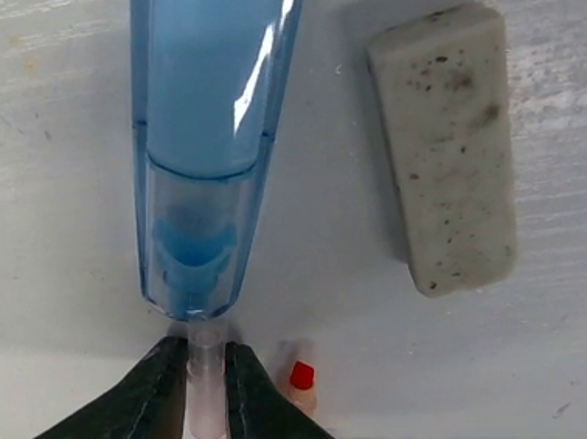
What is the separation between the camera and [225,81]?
101 mm

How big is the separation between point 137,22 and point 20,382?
0.096m

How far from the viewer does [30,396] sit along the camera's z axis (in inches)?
5.85

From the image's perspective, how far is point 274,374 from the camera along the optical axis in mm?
152

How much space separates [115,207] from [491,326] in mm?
93

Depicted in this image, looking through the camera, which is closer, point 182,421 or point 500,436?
point 182,421

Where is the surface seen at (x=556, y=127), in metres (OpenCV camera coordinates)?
(0.050, -0.017, 0.124)

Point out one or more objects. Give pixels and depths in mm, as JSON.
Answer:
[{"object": "grey eraser", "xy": [443, 148], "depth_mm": 113}, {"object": "blue marker", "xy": [211, 109], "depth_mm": 103}]

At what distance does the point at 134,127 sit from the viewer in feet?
0.365

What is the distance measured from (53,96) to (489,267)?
9.1 cm

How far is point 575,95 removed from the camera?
0.396ft

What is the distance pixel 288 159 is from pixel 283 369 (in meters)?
0.058

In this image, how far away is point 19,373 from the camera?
14.4cm

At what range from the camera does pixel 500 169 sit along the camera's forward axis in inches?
4.61

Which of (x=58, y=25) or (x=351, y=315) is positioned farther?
(x=351, y=315)

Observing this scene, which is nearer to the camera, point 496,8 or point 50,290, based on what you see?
point 496,8

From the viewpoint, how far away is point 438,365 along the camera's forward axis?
0.514 feet

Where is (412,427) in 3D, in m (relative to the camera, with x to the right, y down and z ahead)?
(0.033, 0.058, 0.169)
